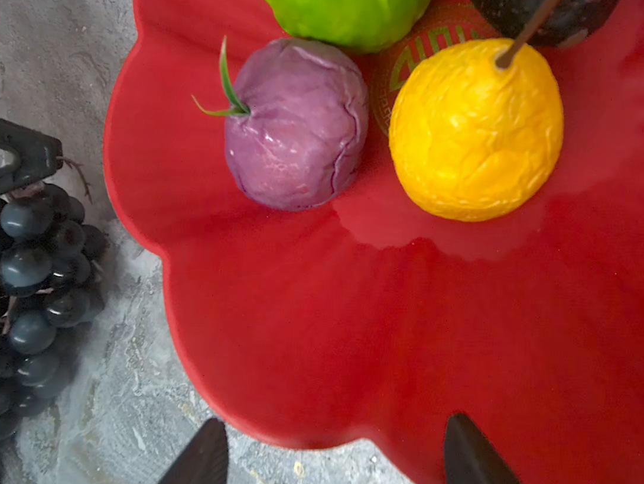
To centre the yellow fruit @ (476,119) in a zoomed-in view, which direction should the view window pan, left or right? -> right
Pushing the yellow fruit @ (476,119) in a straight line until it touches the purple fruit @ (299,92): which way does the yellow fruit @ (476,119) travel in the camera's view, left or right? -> left
